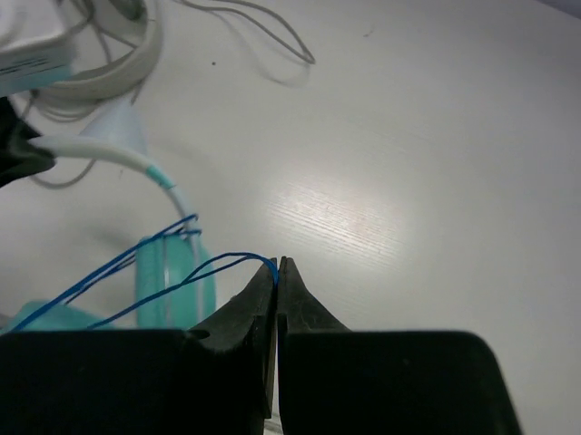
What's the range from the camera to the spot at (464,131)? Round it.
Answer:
50 cm
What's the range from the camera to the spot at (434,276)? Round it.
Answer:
45 cm
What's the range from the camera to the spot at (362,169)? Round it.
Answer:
46 cm
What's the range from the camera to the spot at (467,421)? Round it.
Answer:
3 cm
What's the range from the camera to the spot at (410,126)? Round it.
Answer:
49 cm
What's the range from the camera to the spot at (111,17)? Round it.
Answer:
46 cm
